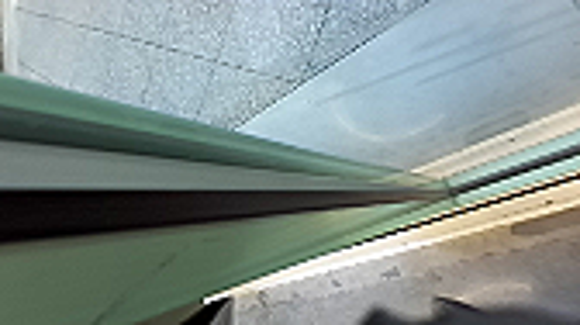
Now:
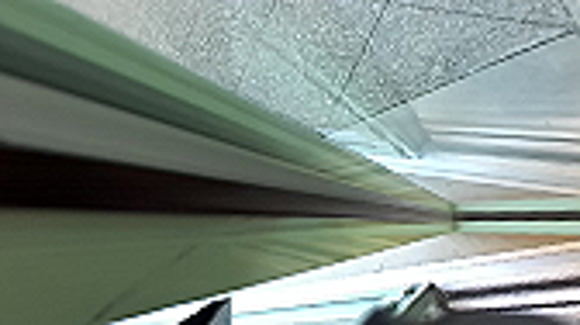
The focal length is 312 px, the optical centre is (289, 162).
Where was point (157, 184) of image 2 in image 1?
moved
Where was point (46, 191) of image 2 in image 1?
on the gripper
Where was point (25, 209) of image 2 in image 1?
on the gripper
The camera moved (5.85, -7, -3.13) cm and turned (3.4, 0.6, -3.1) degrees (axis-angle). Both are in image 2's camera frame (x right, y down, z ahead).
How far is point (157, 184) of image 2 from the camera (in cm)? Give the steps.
Match in image 1: it moved, so can't triangulate
Estimated depth ≈ 12.7 cm
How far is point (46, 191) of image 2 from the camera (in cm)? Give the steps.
Match in image 1: it moves with the camera, so can't triangulate
Estimated depth ≈ 10.0 cm
